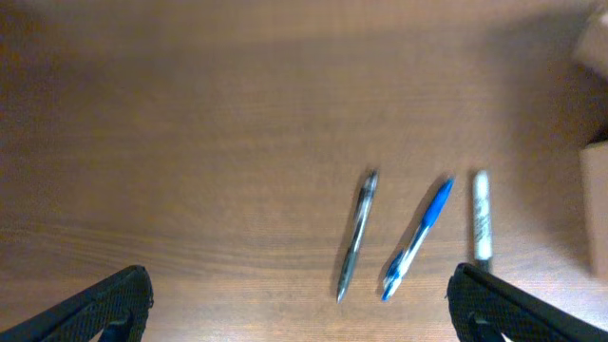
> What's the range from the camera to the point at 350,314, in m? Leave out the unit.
0.320
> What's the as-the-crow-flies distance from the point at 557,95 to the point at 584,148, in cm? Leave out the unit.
6.0
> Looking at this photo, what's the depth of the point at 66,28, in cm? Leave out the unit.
39.0
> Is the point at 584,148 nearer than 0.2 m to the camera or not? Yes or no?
No.
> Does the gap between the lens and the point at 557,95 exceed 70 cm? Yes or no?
No.
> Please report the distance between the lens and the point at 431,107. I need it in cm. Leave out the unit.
33.0
